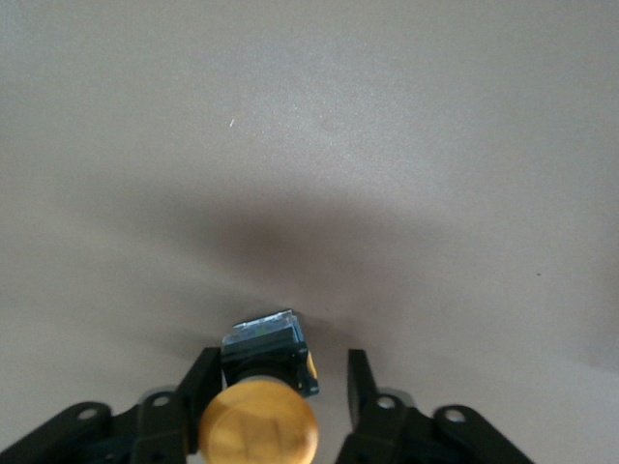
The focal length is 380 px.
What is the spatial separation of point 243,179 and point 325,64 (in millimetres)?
67

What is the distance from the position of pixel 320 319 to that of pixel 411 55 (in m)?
0.137

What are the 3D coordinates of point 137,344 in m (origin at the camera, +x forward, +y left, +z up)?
(0.199, 0.093, -0.059)

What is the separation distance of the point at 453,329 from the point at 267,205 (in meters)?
0.116

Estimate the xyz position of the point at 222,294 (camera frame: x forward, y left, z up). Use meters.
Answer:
(0.194, 0.046, -0.032)

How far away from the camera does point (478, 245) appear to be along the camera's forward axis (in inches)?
7.44

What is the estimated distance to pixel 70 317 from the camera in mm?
197

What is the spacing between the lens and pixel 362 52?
0.576 ft

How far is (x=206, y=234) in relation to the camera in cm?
18.9

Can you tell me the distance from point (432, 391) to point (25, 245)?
228mm

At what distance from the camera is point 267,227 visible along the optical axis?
0.189m

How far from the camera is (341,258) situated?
191mm

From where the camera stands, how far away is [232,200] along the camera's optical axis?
0.612ft

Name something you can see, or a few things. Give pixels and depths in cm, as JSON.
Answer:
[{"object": "yellow button", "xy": [259, 426], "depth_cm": 11.7}]

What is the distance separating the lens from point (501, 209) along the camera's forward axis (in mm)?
186

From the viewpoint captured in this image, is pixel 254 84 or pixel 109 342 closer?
pixel 254 84

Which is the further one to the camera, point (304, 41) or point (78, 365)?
point (78, 365)
